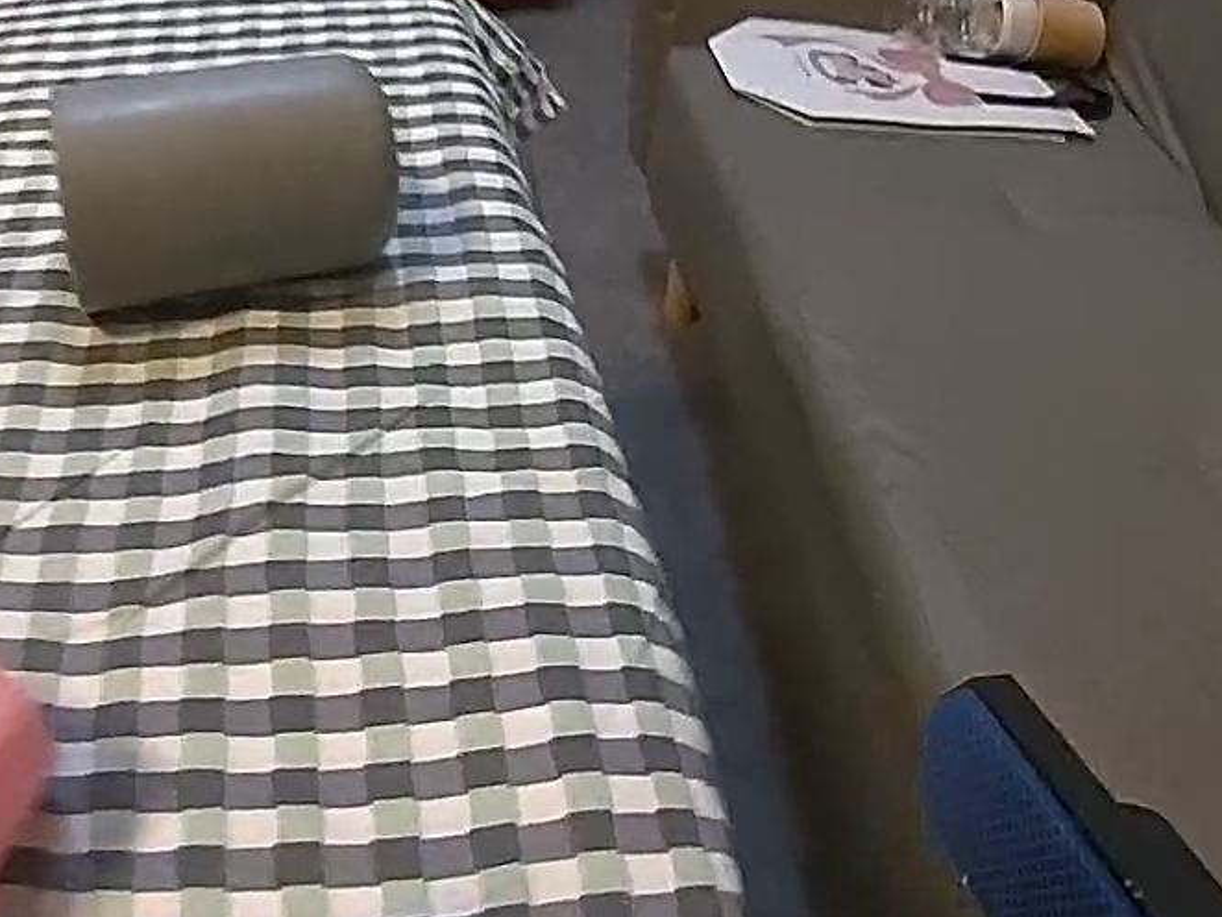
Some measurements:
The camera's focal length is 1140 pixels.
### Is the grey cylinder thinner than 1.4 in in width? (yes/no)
No.

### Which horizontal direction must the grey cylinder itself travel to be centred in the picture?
right

